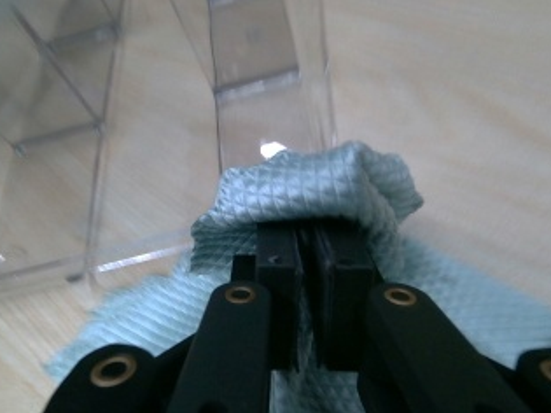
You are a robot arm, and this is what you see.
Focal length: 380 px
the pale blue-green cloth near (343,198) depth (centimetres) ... 8.6
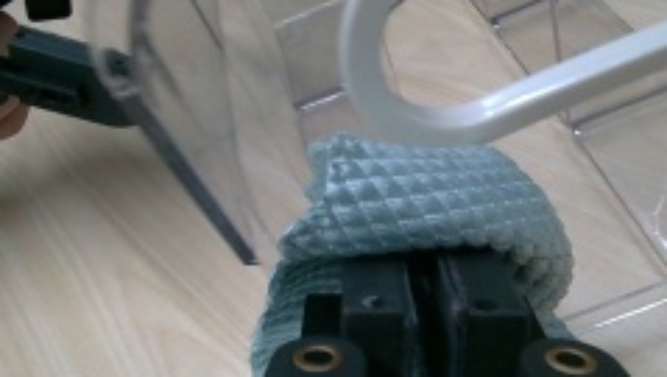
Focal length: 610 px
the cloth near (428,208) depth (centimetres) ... 9.1
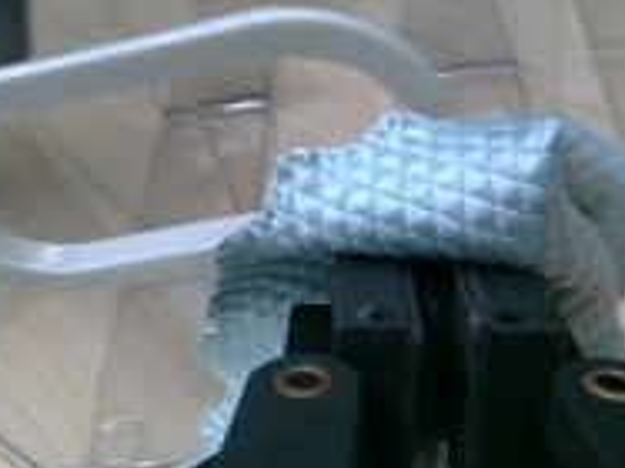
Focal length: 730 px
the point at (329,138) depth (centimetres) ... 27.5
